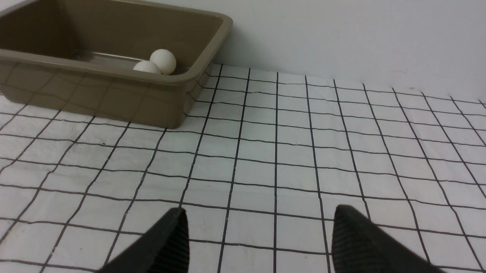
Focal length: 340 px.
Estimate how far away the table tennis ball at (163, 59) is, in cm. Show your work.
Actual size ≈ 4.0 cm
Endpoints: (155, 50), (173, 70)
Size in the image = sqrt((173 - 155)^2 + (70 - 50)^2) = 27 px
Depth = focal length * actual size / size in the image = 340 * 4.0 / 27 = 50.4 cm
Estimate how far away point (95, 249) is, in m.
0.303
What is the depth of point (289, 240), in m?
0.327
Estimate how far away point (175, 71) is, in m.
0.565
